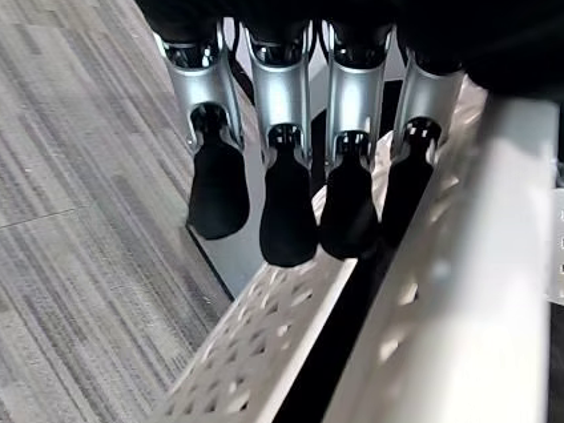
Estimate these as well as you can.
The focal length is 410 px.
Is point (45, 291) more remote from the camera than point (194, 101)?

yep

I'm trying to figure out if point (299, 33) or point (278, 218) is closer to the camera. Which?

point (299, 33)

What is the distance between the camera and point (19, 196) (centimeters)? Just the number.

74.9

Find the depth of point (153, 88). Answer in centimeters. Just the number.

106.2

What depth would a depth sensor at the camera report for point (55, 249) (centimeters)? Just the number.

73.6

